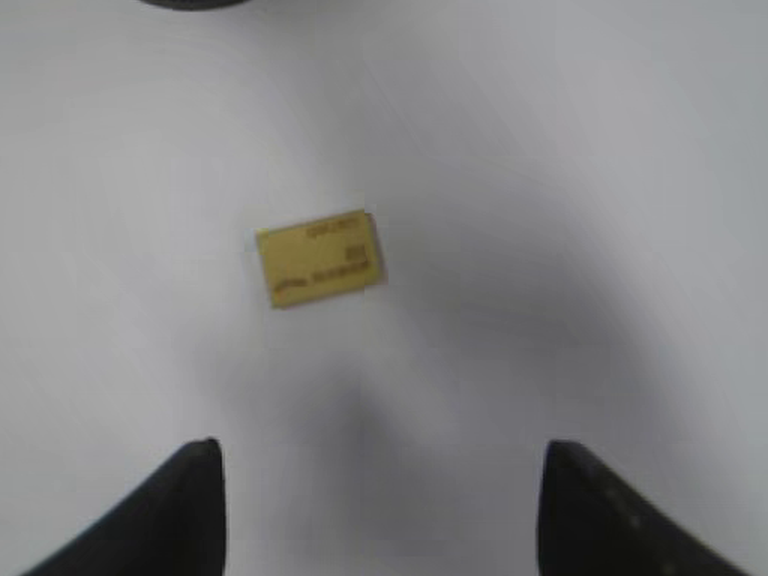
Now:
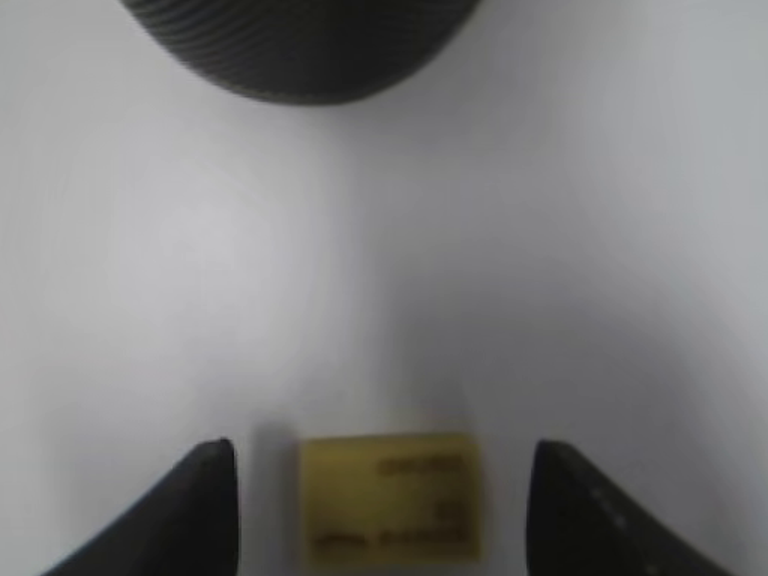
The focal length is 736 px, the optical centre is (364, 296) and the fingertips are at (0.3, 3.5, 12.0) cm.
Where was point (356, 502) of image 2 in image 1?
[297, 259]
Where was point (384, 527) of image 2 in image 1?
[316, 269]
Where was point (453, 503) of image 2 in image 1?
[357, 246]
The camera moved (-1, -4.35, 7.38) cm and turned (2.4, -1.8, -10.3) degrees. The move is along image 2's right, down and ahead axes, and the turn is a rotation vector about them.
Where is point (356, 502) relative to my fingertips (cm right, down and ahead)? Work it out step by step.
Match in image 1: (297, 259)
Lens distortion: small
With the camera's turn undone = (297, 259) rotated by (-2.4, 1.8, 10.3) degrees = (325, 280)
Disparity in y = 280 − 502 = -222 px
Pixels from centre = 280 − 296 = -16 px
Depth = (focal length × move down − pixels from centre × move ahead) ÷ disparity = (736 × (-4.35) − (-16) × 7.38) ÷ (-222) = (-3201.6 − (-118.08)) ÷ (-222) = -3083.52 ÷ (-222) = 13.9 cm
Right of the camera = (x − centre x) × depth ÷ focal length = (356 − 364) × 13.9 ÷ 736 = -0.2 cm
Down from the camera = (y − centre y) × depth ÷ focal length = (502 − 296) × 13.9 ÷ 736 = 3.9 cm
From the fingertips = (right, down, depth) − fingertips = (-0.2, 3.9, 13.9) − (0.3, 3.5, 12.0) = (-0.5, 0.4, 1.9) cm
Is that point where the fingertips would close? no
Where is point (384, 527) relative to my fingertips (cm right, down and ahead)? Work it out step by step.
Match in image 1: (316, 269)
Lens distortion: small
With the camera's turn undone = (316, 269) rotated by (-2.4, 1.8, 10.3) degrees = (342, 294)
Disparity in y = 294 − 527 = -233 px
Pixels from centre = 294 − 296 = -2 px
Depth = (focal length × move down − pixels from centre × move ahead) ÷ disparity = (736 × (-4.35) − (-2) × 7.38) ÷ (-233) = (-3201.6 − (-14.76)) ÷ (-233) = -3186.84 ÷ (-233) = 13.7 cm
Right of the camera = (x − centre x) × depth ÷ focal length = (384 − 364) × 13.7 ÷ 736 = 0.4 cm
Down from the camera = (y − centre y) × depth ÷ focal length = (527 − 296) × 13.7 ÷ 736 = 4.3 cm
From the fingertips = (right, down, depth) − fingertips = (0.4, 4.3, 13.7) − (0.3, 3.5, 12.0) = (0.1, 0.8, 1.7) cm
Is that point where the fingertips would close? maybe
